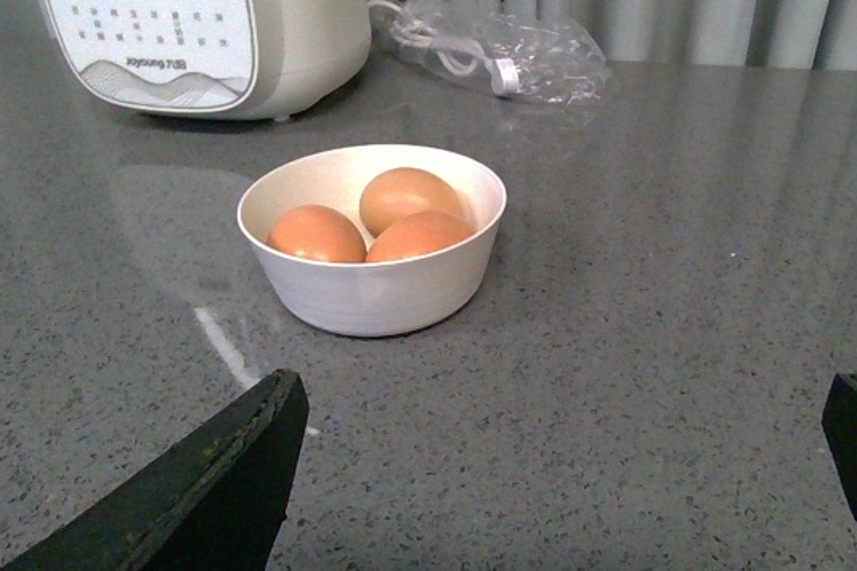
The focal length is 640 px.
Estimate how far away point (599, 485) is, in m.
0.213
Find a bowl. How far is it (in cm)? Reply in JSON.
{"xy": [398, 295], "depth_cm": 25.4}
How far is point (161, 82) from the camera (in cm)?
44.5
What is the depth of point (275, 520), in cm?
9.0
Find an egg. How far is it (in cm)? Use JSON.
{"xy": [313, 231], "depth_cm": 26.7}
